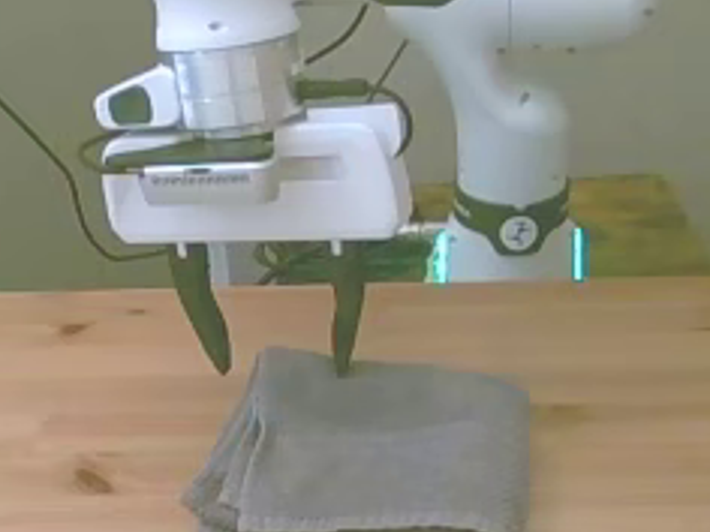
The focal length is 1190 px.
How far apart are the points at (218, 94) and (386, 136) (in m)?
0.103
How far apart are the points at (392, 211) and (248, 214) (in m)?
0.095
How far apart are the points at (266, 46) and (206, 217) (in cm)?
12.2
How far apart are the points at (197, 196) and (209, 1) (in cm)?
12.9
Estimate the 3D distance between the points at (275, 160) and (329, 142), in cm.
3.9
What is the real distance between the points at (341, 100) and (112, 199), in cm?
16.9
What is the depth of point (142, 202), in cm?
76.9
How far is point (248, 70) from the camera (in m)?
0.686
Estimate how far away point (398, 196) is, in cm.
72.2
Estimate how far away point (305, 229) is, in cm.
73.9
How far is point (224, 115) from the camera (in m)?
0.696
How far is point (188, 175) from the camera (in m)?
0.752
